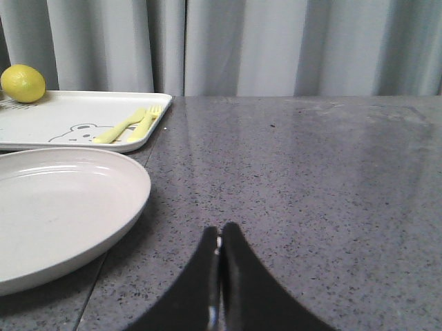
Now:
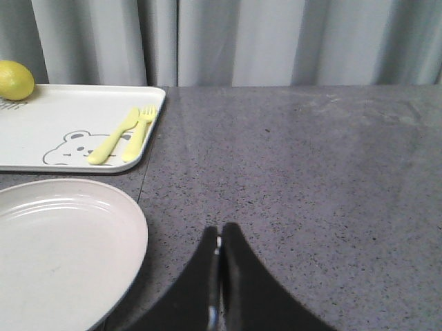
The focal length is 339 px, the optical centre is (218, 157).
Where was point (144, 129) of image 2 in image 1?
[150, 121]
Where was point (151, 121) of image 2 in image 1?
[157, 116]
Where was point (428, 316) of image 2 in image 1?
out of view
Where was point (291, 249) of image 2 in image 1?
[300, 210]
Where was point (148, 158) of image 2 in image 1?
[153, 144]
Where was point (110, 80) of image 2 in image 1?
[119, 88]
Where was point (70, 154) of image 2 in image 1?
[75, 139]
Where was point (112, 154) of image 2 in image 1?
[117, 140]
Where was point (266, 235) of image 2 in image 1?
[274, 200]
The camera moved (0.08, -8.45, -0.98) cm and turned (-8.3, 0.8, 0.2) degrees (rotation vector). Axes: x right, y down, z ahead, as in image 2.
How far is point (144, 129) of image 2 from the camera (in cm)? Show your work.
Same point in image 1: (150, 121)
Lens distortion: small
Without the rotation = (150, 121) rotated by (8.3, -0.8, -0.2) degrees = (143, 70)
Shift in y = 70 - 129 = -59 px
Pixels from centre = 70 - 157 = -87 px
Depth = (focal length * move down - pixels from centre * move ahead) / shift = (339 * (-8.45) - (-87) * (-0.98)) / (-59) = (-2864.55 - 85.26) / (-59) = -2949.81 / (-59) = 50.0 cm
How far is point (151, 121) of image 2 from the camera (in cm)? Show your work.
Same point in image 1: (157, 116)
Lens distortion: small
Without the rotation = (157, 116) rotated by (8.3, -0.8, -0.2) degrees = (150, 65)
Shift in y = 65 - 121 = -56 px
Pixels from centre = 65 - 157 = -92 px
Depth = (focal length * move down - pixels from centre * move ahead) / shift = (339 * (-8.45) - (-92) * (-0.98)) / (-56) = (-2864.55 - 90.16) / (-56) = -2954.71 / (-56) = 52.8 cm
